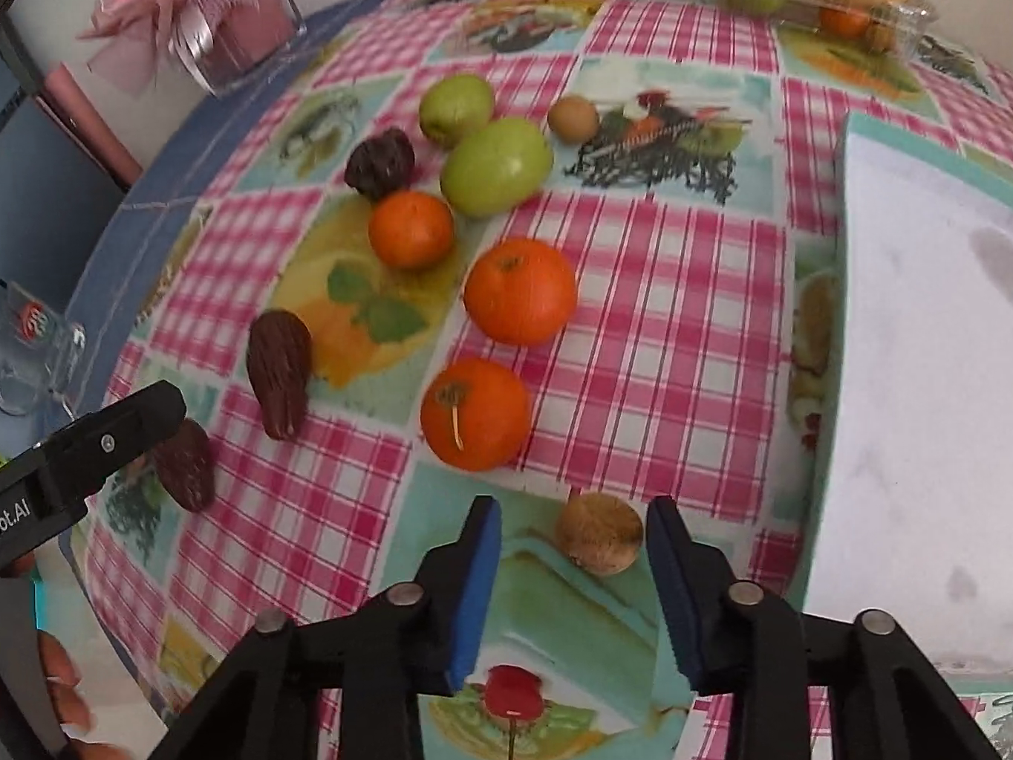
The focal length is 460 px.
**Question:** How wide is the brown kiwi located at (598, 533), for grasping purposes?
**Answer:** 2.6 cm

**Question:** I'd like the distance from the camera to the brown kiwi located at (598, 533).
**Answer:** Its depth is about 12.3 cm.

